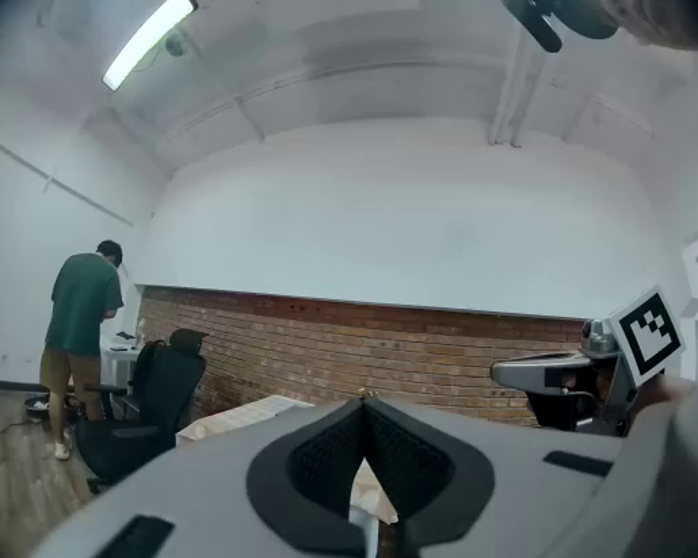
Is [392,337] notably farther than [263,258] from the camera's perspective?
No

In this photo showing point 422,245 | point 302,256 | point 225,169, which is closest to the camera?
point 422,245

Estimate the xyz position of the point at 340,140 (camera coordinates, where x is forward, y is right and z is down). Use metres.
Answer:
(1.688, -0.079, -1.255)

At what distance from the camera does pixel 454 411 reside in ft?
3.13

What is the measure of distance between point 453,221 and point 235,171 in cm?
217.3

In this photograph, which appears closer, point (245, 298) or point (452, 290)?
point (452, 290)

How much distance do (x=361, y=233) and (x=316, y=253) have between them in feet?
1.05

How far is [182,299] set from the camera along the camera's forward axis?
5.770 feet

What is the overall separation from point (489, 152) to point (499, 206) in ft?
1.85

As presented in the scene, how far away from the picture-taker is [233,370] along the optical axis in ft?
4.48

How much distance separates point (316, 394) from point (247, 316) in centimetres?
80.3

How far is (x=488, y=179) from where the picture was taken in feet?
4.03

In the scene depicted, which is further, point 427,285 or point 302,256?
point 302,256

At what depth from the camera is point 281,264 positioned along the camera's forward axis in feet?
4.54

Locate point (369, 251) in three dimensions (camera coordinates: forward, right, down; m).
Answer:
(1.255, 0.124, -0.172)

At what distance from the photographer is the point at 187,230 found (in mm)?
1866

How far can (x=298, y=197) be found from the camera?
5.111 feet

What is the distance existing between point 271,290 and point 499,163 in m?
1.92

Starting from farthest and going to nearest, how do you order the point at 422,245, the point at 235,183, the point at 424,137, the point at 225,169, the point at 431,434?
the point at 225,169 > the point at 235,183 > the point at 424,137 > the point at 422,245 > the point at 431,434

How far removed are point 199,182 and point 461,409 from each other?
3.38m

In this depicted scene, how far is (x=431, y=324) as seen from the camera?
1159 millimetres

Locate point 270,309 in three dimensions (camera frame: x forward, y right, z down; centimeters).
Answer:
(145.6, -58.4, 21.9)

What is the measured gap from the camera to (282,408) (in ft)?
3.40
